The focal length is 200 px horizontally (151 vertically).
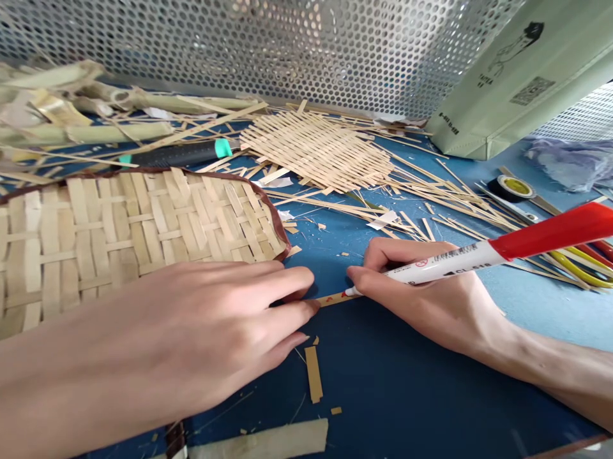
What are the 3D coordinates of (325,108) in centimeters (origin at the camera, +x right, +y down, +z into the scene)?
(3.6, -30.1, 37.9)

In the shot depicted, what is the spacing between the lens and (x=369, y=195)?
0.888ft

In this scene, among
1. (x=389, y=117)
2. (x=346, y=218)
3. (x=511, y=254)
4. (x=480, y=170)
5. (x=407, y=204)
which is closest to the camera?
(x=511, y=254)

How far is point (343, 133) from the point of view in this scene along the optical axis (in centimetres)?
33.3

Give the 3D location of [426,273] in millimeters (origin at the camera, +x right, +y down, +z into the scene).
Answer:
(75, 36, 122)

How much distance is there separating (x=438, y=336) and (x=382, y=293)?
0.156 feet

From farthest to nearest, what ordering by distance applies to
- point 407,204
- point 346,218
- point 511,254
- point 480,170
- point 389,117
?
1. point 389,117
2. point 480,170
3. point 407,204
4. point 346,218
5. point 511,254

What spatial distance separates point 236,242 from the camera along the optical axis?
18.9 centimetres

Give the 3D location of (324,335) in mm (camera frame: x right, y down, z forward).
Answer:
(15, 112, 159)

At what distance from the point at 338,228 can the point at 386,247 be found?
87 millimetres

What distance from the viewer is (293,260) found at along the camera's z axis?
0.198 meters

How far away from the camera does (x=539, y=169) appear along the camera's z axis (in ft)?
1.290

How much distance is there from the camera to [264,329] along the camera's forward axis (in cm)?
9.1

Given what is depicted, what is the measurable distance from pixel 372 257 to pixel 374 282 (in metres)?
0.027

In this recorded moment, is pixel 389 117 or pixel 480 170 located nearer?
pixel 480 170

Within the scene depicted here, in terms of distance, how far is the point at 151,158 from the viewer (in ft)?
0.742

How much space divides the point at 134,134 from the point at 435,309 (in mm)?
374

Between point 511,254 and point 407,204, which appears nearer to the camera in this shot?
point 511,254

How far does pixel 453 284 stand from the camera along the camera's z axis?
12.4cm

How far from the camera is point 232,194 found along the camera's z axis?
0.213 m

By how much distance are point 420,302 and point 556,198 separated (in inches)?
18.83

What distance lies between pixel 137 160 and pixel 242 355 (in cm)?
26.3

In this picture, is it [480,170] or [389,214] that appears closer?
[389,214]
